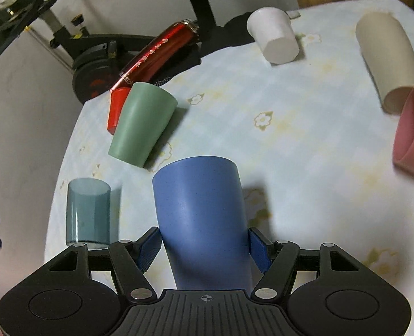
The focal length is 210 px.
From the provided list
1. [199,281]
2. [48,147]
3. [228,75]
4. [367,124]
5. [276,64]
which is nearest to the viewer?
[199,281]

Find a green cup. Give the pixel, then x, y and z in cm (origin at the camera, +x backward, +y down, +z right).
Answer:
[141, 123], at (-25.7, -5.8, -8.3)

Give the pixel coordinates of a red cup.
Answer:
[117, 109]

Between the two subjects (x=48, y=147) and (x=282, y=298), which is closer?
(x=282, y=298)

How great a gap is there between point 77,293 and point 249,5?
113.6cm

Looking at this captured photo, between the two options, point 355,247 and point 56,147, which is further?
point 56,147

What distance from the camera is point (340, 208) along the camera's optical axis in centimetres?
15.5

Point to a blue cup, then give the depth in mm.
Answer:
(199,210), 118 mm

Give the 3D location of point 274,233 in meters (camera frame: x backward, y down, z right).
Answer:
(-0.176, 0.058, 0.061)

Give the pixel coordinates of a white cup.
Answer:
(274, 39)

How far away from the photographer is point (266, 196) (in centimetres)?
19.4

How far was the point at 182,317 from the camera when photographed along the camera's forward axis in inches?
1.78

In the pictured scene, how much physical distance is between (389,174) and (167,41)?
0.378 m

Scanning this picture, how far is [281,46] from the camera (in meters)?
0.222

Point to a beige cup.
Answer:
[387,61]

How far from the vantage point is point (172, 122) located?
11.88 inches

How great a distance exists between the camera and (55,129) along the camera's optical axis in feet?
2.992

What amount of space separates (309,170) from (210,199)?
0.375 feet

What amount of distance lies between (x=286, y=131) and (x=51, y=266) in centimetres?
22.3

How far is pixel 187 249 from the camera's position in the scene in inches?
4.51

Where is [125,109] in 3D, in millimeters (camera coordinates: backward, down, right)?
(-262, -80, -109)

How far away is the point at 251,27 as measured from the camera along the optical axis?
244 mm
